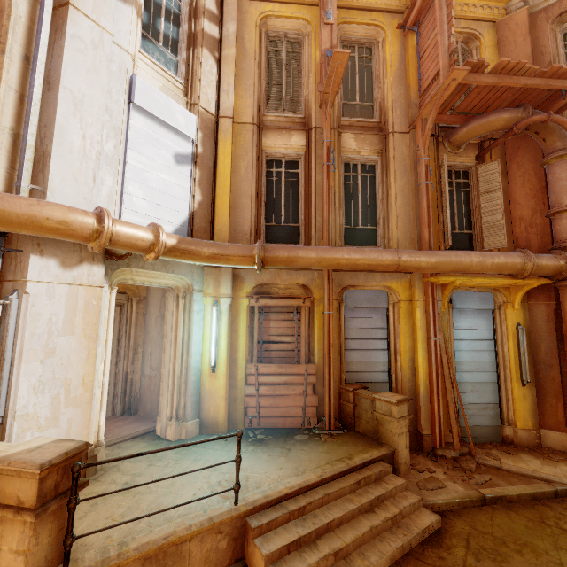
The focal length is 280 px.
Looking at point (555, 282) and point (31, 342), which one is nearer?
point (31, 342)

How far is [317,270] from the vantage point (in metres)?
7.31

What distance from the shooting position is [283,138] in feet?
26.1

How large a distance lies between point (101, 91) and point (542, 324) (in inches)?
446

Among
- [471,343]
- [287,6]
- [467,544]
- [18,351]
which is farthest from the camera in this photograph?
[287,6]

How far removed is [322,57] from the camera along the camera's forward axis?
7523mm

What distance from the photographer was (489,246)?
7996 millimetres

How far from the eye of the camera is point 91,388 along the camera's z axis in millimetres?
4641

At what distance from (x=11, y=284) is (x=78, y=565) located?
365 cm

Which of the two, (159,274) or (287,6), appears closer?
(159,274)

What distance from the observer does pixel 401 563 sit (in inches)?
154

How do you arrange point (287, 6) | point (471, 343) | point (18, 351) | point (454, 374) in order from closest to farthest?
point (18, 351) < point (454, 374) < point (471, 343) < point (287, 6)

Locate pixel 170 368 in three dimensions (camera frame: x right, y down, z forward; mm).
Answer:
(-2549, 1930, 6398)

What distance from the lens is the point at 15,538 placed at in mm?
2754

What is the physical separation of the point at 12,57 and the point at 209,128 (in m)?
3.76

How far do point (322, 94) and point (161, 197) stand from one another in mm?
5030

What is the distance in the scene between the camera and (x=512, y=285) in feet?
24.3

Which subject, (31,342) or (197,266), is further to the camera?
(197,266)

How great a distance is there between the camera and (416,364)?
7148 mm

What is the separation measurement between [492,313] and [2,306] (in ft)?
34.6

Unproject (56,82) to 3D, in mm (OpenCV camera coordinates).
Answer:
(-3745, -3307, 4672)

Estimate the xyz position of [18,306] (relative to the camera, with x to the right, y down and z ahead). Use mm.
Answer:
(-3791, 323, 4051)

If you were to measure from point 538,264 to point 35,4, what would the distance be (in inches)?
437
